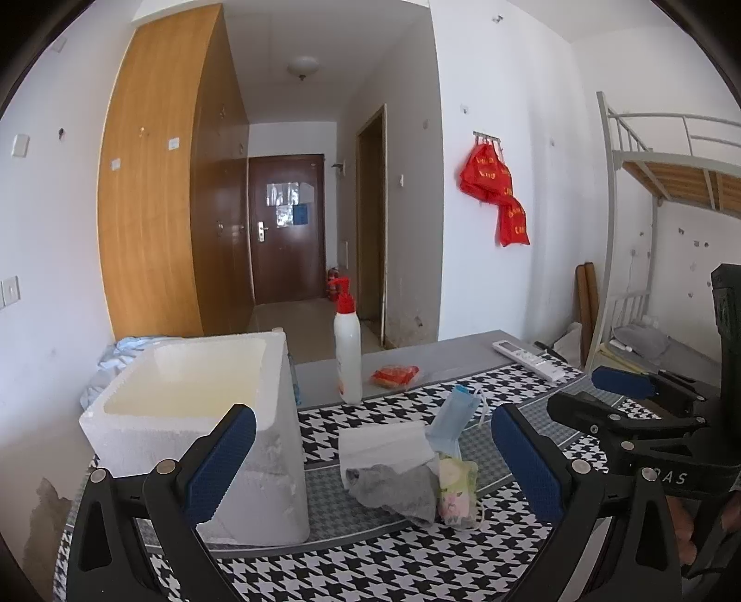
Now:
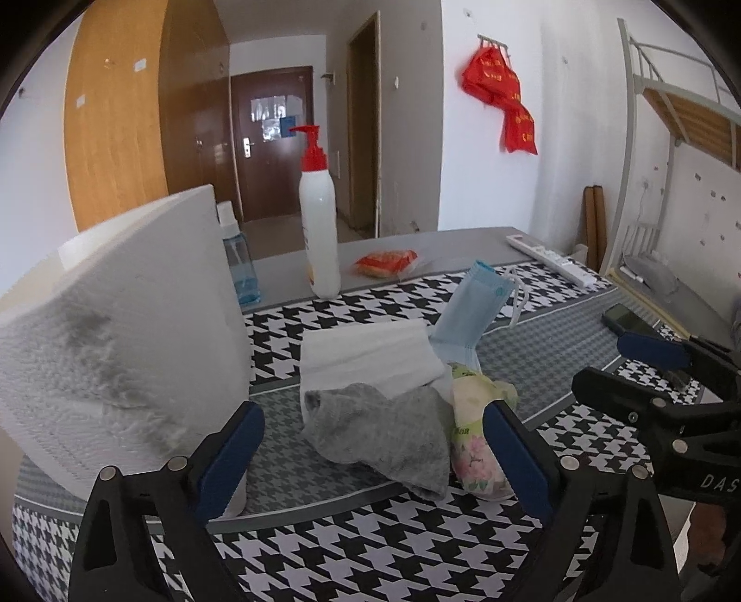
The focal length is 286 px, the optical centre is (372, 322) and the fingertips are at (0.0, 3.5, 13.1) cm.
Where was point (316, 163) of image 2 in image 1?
[347, 307]
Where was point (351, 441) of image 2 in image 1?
[378, 496]
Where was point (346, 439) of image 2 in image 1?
[375, 495]
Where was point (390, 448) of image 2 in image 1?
[401, 499]
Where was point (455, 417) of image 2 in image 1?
[439, 483]
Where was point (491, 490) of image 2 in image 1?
[460, 521]
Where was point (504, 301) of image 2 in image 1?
[474, 411]
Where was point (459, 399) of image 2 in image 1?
[442, 472]
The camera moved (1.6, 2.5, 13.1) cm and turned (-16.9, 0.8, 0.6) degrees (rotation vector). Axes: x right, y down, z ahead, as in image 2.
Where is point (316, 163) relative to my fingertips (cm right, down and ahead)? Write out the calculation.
In image 1: (347, 307)
Lens distortion: too large to triangulate
Depth ≈ 26.2 cm
Right of the camera ≈ -5.9 cm
Down from the camera ≈ -16.6 cm
From the fingertips = (right, down, depth) - fingertips = (-5.9, -16.6, 26.2) - (0.0, 3.5, 13.1) = (-5.9, -20.1, 13.1) cm
Would the fingertips close on that exact spot? no
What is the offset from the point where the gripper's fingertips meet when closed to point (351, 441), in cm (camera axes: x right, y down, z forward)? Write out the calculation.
In image 1: (378, 496)
Lens distortion: too large to triangulate
Depth ≈ 15.3 cm
Right of the camera ≈ -1.2 cm
Down from the camera ≈ 6.8 cm
From the fingertips = (right, down, depth) - fingertips = (-1.2, 6.8, 15.3) - (0.0, 3.5, 13.1) = (-1.2, 3.3, 2.2) cm
Would the fingertips close on that exact spot? no
